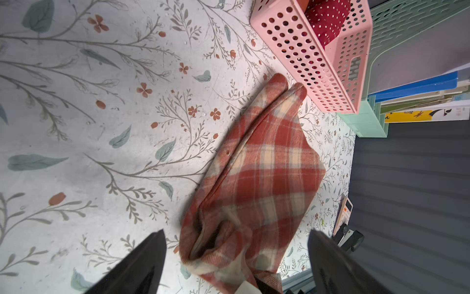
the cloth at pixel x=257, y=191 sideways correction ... 40mm to the right.
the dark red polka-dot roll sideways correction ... 166mm to the right.
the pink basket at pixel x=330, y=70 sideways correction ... 176mm to the right.
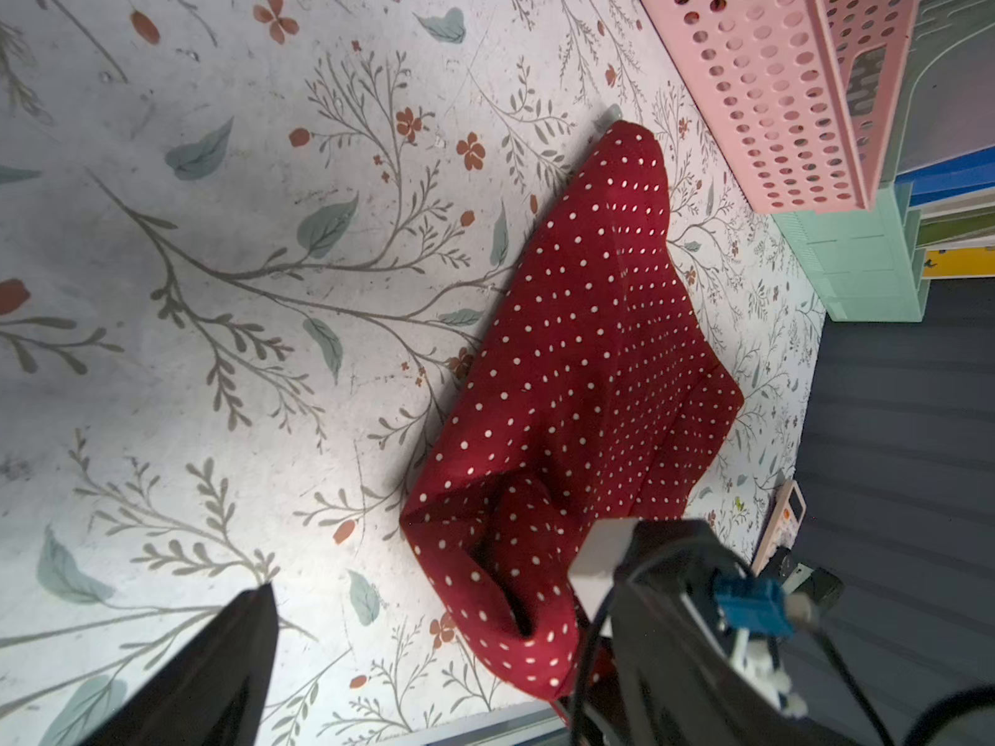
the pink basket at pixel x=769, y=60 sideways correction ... 212mm to the right.
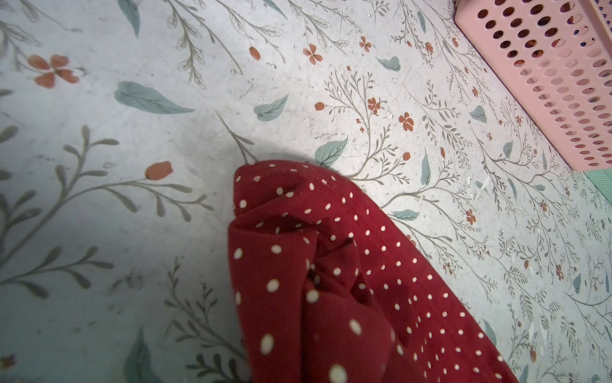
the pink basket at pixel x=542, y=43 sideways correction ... 245mm to the right.
